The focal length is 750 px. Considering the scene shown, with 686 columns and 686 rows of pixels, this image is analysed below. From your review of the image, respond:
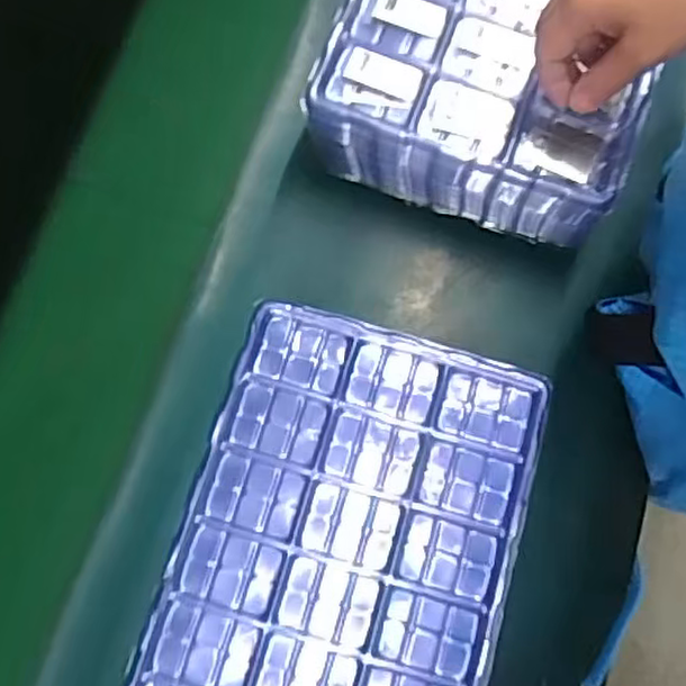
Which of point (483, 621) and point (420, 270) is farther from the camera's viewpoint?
point (420, 270)

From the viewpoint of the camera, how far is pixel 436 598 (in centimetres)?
49.5

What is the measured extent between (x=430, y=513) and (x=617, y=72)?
11.57 inches

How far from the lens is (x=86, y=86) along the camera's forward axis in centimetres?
64.6

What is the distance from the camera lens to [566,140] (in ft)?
1.529

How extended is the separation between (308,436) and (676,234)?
0.872 ft

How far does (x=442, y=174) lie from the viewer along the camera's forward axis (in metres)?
0.488

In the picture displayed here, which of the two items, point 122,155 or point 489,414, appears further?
point 122,155

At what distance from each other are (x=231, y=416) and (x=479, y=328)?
199 mm

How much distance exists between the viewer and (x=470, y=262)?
576 mm

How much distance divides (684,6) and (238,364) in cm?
34.5

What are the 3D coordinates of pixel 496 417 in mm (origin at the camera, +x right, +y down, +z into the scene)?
(104, 48, 508)

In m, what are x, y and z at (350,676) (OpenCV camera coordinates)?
(0.006, 0.202, 0.492)

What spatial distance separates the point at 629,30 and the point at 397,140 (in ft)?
0.518

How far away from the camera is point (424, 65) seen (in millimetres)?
473

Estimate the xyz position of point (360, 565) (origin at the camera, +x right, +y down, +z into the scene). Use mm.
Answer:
(13, 139, 499)

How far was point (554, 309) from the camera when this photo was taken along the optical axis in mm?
569

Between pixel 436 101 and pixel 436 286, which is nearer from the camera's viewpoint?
pixel 436 101

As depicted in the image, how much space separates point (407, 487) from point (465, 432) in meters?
0.052

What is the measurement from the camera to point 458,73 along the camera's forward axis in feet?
1.558

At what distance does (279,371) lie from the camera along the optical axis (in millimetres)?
515
